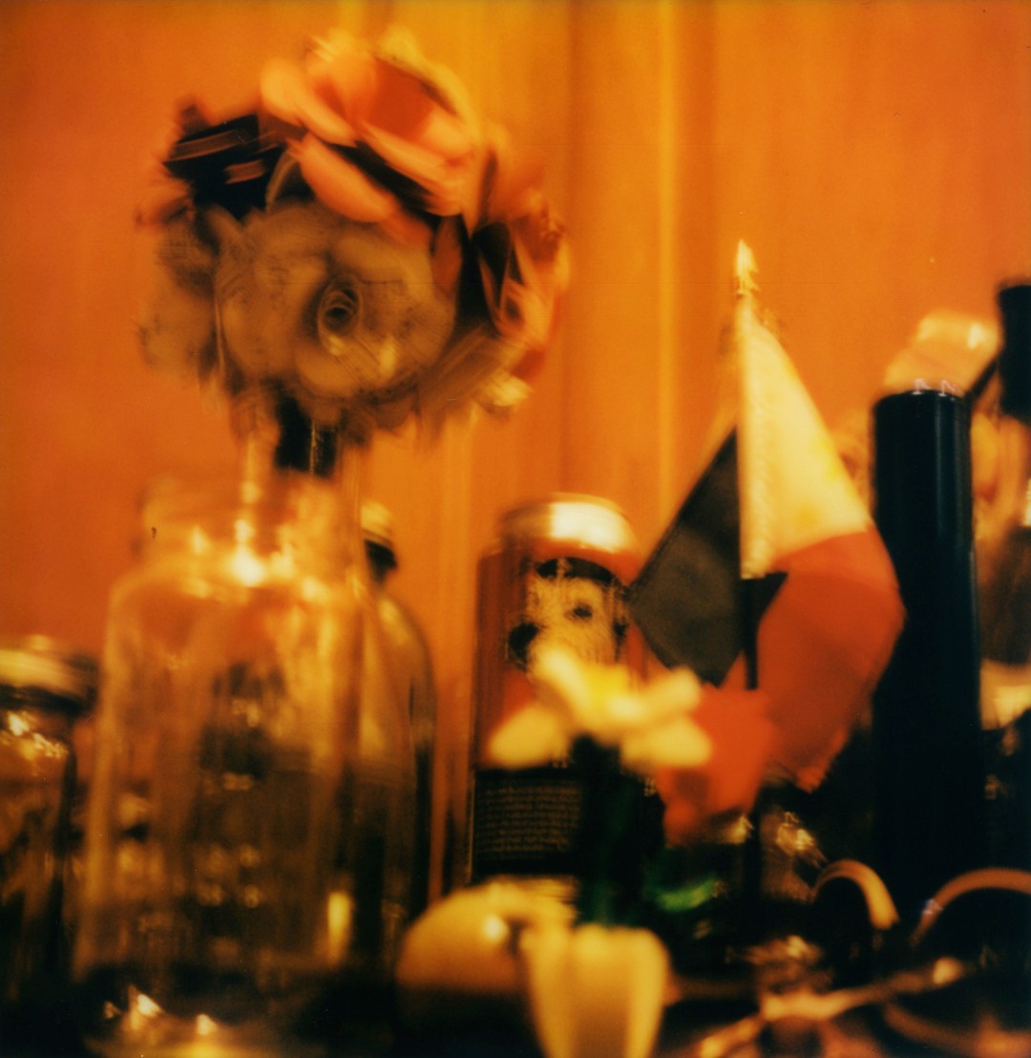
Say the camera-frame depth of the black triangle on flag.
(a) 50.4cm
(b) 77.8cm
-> b
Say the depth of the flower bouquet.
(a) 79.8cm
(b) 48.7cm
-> a
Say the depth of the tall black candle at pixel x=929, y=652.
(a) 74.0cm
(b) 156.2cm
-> a
